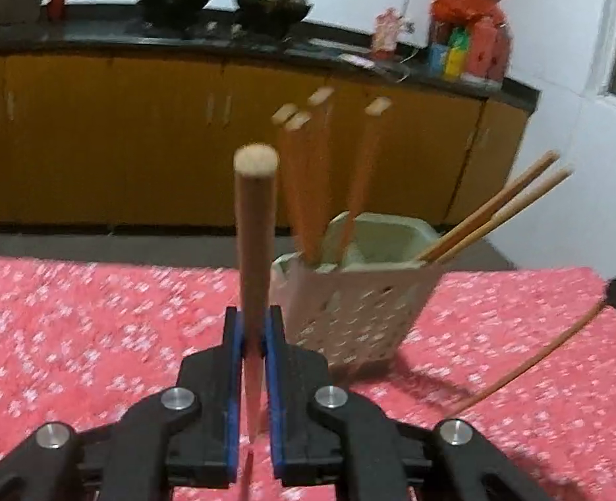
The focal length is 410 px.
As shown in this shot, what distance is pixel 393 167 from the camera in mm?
1691

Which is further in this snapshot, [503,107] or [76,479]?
[503,107]

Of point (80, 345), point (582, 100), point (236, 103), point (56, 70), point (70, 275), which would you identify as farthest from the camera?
point (582, 100)

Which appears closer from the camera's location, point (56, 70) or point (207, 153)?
point (56, 70)

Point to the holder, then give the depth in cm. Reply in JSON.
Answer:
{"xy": [358, 304], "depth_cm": 30.7}

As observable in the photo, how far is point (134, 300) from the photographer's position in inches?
15.20

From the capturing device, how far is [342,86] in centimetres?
140.3

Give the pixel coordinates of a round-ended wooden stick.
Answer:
(254, 217)

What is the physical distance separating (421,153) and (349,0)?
2.784 feet

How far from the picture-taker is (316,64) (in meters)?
1.319

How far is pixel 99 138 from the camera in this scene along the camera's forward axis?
1.212 meters

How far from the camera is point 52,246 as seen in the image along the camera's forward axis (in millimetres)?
1310

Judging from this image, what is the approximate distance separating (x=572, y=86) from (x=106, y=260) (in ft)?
7.202

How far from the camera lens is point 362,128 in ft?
5.030

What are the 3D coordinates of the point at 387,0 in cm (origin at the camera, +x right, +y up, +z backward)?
(45.0, 126.7, -177.7)

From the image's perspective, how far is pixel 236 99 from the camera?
130.4 centimetres

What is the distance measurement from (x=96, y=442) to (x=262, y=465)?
249mm

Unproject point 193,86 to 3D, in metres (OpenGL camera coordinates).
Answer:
(-0.371, 0.542, -1.224)

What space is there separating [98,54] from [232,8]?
2.576 ft
